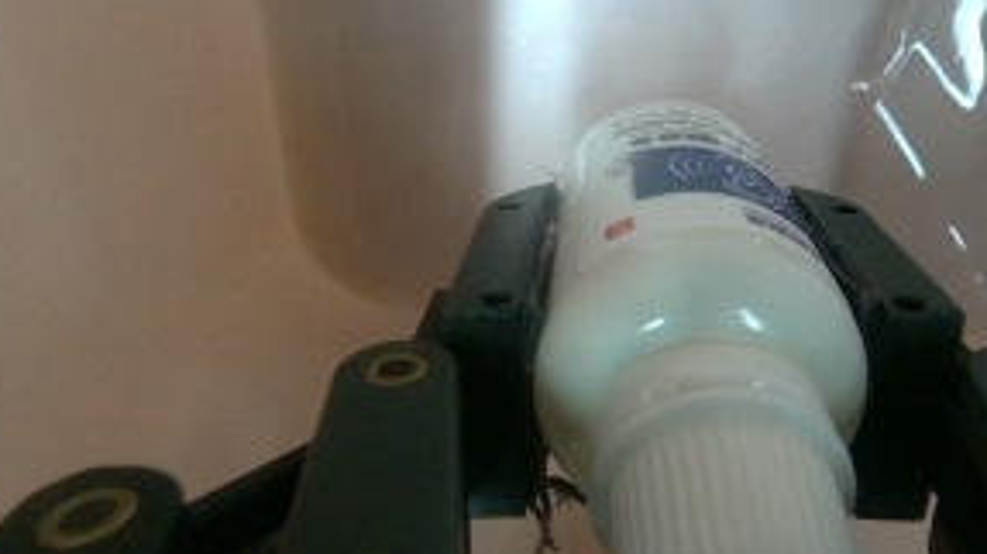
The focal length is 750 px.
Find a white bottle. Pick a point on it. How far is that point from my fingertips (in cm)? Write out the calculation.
Where the fingertips would meet: pixel (652, 273), depth ≈ 11.2 cm
White bottle: pixel (699, 369), depth ≈ 6.6 cm
Forward = object depth - fingertip depth = 6.6 - 11.2 = -4.6 cm
Right of the fingertips ≈ 0.0 cm
Down from the fingertips ≈ 0.5 cm
Straight-line distance = √(forward² + right² + down²) = √((-4.6)² + 0.0² + 0.5²) = 4.6 cm
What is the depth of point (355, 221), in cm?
13.3
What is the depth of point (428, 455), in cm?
6.2
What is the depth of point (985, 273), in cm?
13.5
